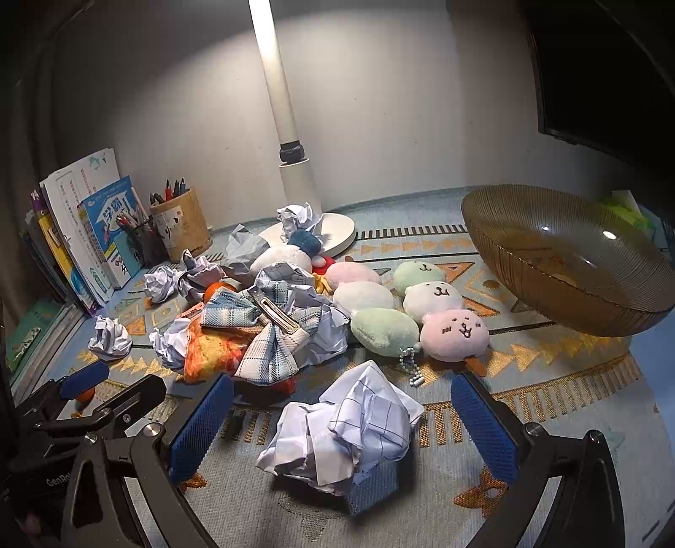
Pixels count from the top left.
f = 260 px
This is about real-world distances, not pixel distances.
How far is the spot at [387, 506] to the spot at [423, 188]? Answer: ~43.6 centimeters
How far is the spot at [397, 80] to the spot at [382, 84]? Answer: ~2.5 centimeters
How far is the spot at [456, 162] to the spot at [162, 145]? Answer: ~55.6 centimeters
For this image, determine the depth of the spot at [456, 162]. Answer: ~36.2 centimeters
